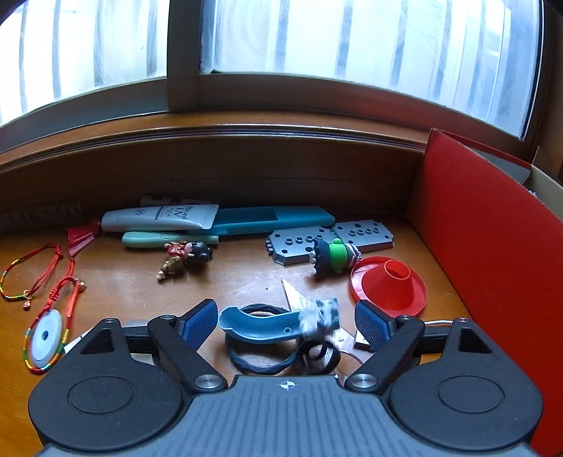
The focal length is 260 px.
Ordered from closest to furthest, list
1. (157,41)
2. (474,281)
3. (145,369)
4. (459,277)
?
(145,369), (474,281), (459,277), (157,41)

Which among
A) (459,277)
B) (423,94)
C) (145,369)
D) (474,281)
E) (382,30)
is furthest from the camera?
(423,94)

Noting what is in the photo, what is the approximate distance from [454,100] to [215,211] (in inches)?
23.26

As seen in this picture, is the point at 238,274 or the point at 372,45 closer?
the point at 238,274

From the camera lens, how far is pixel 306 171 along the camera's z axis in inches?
10.49

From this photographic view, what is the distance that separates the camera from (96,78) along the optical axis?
331 millimetres

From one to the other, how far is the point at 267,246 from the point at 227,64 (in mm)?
355

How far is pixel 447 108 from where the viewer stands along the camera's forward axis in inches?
13.41

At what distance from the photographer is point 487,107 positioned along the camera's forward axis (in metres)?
0.475

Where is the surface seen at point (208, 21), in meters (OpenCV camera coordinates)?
(-0.102, -0.278, 0.237)

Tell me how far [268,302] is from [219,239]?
0.285 feet

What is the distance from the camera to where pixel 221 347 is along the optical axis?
16.1 cm

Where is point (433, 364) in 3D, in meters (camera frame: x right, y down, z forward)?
(0.041, 0.035, 0.062)

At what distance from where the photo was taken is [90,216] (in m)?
0.248

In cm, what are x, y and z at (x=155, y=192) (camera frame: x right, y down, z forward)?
(-14.1, -5.2, 25.2)

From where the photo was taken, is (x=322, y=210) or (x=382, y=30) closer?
(x=322, y=210)

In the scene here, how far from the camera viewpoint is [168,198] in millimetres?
255

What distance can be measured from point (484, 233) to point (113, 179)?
14.37 inches

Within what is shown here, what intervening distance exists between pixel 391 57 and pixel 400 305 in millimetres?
481

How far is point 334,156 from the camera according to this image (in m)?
0.260

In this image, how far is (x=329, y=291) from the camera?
210mm

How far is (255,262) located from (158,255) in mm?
91

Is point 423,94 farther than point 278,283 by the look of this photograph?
Yes
